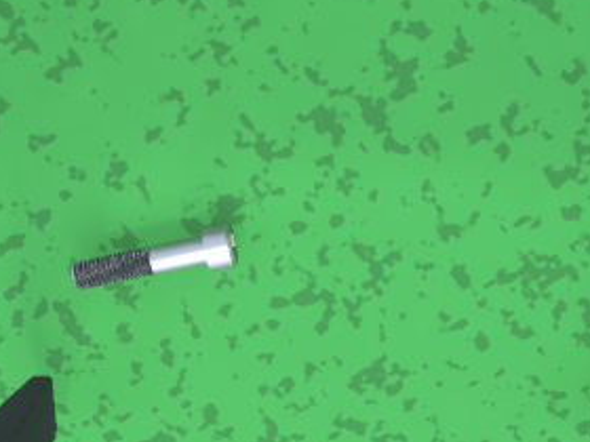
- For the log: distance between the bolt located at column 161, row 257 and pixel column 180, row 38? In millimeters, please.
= 35
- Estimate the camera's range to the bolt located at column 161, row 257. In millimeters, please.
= 138
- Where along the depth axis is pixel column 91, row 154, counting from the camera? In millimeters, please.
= 140
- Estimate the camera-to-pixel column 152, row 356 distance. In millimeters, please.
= 150
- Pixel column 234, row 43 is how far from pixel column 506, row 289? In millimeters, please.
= 61
